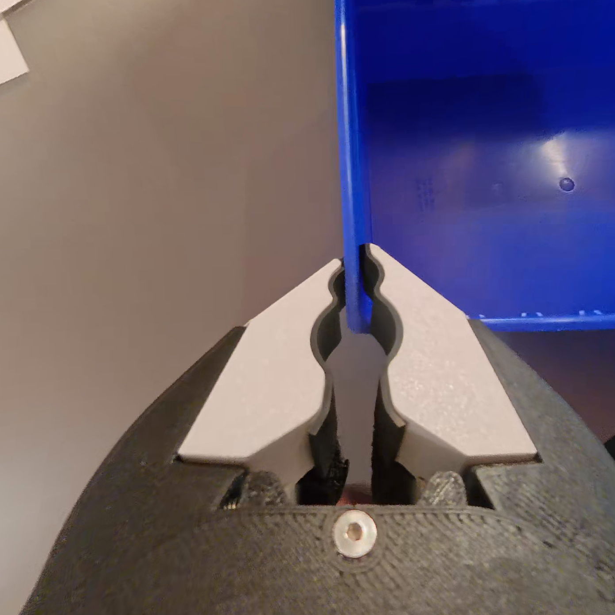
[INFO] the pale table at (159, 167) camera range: 26.8 cm.
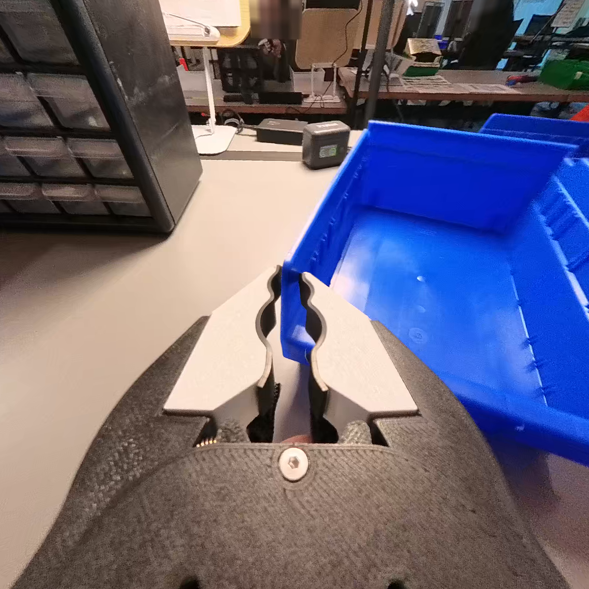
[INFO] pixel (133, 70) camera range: 22.5 cm.
